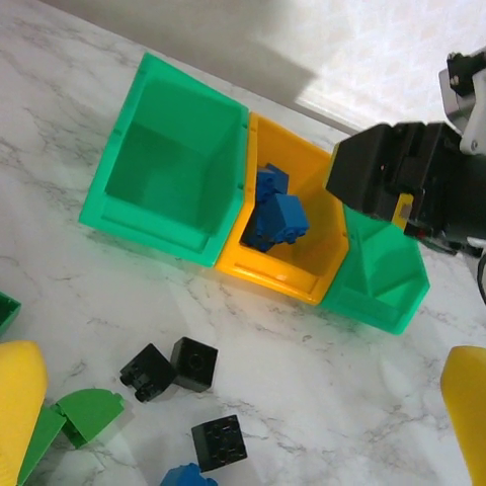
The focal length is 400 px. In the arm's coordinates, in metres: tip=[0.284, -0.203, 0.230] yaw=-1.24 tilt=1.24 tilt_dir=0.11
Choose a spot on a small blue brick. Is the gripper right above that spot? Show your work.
Small blue brick: pixel (192, 471)
Where the gripper would land: (57, 470)
Offset right in the image ≈ 0.078 m
Offset up in the image ≈ 0.003 m
Image right, in the arm's axes = (cos(yaw), sin(yaw)) = (cos(-1.24), sin(-1.24)) = (0.325, -0.946)
Image up, in the arm's axes = (-sin(yaw), cos(yaw)) = (0.946, 0.325)
Move = offset right × image right + offset up × image up = 0.078 × (0.325, -0.946) + 0.003 × (0.946, 0.325) = (0.028, -0.073) m
New position = tip + move = (0.284, -0.203) + (0.028, -0.073) = (0.312, -0.276) m
Distance to move = √(0.028² + (-0.073)²) = 0.078 m
Lined up (within 0.02 m)? 0.078 ≥ 0.02, so no
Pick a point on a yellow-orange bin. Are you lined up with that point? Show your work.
Yellow-orange bin: pixel (300, 270)
Where the gripper would land: (57, 470)
Offset right in the image ≈ 0.166 m
Offset up in the image ≈ 0.180 m
Image right, in the arm's axes = (cos(yaw), sin(yaw)) = (cos(-1.24), sin(-1.24)) = (0.325, -0.946)
Image up, in the arm's axes = (-sin(yaw), cos(yaw)) = (0.946, 0.325)
Move = offset right × image right + offset up × image up = 0.166 × (0.325, -0.946) + 0.180 × (0.946, 0.325) = (0.224, -0.099) m
New position = tip + move = (0.284, -0.203) + (0.224, -0.099) = (0.508, -0.302) m
Distance to move = √(0.224² + (-0.099)²) = 0.245 m
Lined up (within 0.02 m)? 0.245 ≥ 0.02, so no
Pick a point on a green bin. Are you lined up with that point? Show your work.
Green bin: pixel (165, 192)
Where the gripper would land: (57, 470)
Offset right in the image ≈ 0.034 m
Offset up in the image ≈ 0.253 m
Image right, in the arm's axes = (cos(yaw), sin(yaw)) = (cos(-1.24), sin(-1.24)) = (0.325, -0.946)
Image up, in the arm's axes = (-sin(yaw), cos(yaw)) = (0.946, 0.325)
Move = offset right × image right + offset up × image up = 0.034 × (0.325, -0.946) + 0.253 × (0.946, 0.325) = (0.250, 0.050) m
New position = tip + move = (0.284, -0.203) + (0.250, 0.050) = (0.534, -0.153) m
Distance to move = √(0.250² + 0.050²) = 0.255 m
Lined up (within 0.02 m)? 0.255 ≥ 0.02, so no
